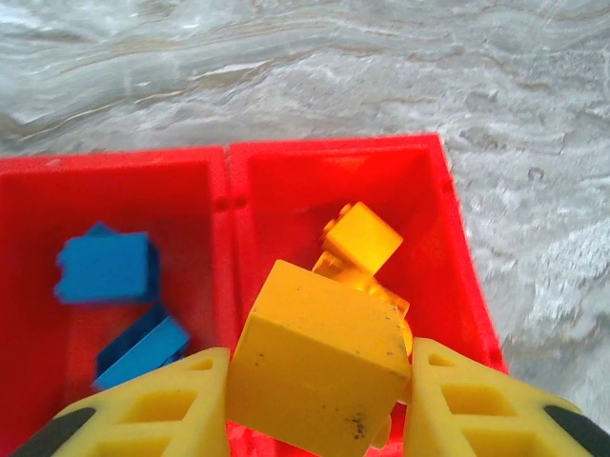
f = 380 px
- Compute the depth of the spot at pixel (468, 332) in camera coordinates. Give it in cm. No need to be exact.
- Maybe 18 cm.
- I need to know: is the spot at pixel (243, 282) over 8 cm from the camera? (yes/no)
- yes
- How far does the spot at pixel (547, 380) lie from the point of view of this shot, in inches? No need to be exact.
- The spot at pixel (547, 380) sits about 10 in away.
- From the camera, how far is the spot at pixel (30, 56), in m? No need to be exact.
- 0.30 m.
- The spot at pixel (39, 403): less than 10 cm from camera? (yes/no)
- no
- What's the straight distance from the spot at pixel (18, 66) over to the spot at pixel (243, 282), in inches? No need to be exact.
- I get 11 in.
